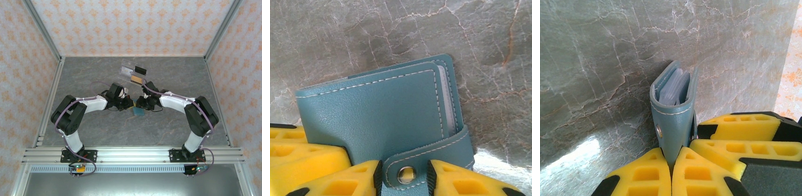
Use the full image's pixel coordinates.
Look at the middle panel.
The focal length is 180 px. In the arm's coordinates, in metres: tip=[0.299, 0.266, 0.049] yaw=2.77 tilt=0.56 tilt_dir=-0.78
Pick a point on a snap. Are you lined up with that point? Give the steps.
Snap: at (407, 174)
Where the gripper would land: (405, 167)
Offset right in the image ~ 0.003 m
Offset up in the image ~ -0.001 m
Image right, in the arm's axes = (cos(yaw), sin(yaw)) = (cos(2.77), sin(2.77)) = (-0.932, 0.363)
Image up, in the arm's axes = (-sin(yaw), cos(yaw)) = (-0.363, -0.932)
Move = offset right * image right + offset up * image up = 0.003 * (-0.932, 0.363) + (-0.001) * (-0.363, -0.932) = (-0.002, 0.002) m
Target = tip + move = (0.299, 0.266) + (-0.002, 0.002) = (0.297, 0.268) m
Length of the move = sqrt((-0.002)**2 + 0.002**2) = 0.003 m
Lined up (within 0.02 m)? 0.003 < 0.02, so yes
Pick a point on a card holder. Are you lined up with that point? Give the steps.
Card holder: at (374, 114)
Where the gripper would land: (405, 167)
Offset right in the image ~ -0.014 m
Offset up in the image ~ 0.028 m
Image right, in the arm's axes = (cos(yaw), sin(yaw)) = (cos(2.77), sin(2.77)) = (-0.932, 0.363)
Image up, in the arm's axes = (-sin(yaw), cos(yaw)) = (-0.363, -0.932)
Move = offset right * image right + offset up * image up = -0.014 * (-0.932, 0.363) + 0.028 * (-0.363, -0.932) = (0.003, -0.031) m
Target = tip + move = (0.299, 0.266) + (0.003, -0.031) = (0.302, 0.235) m
Length of the move = sqrt(0.003**2 + (-0.031)**2) = 0.031 m
Lined up (within 0.02 m)? 0.031 >= 0.02, so no
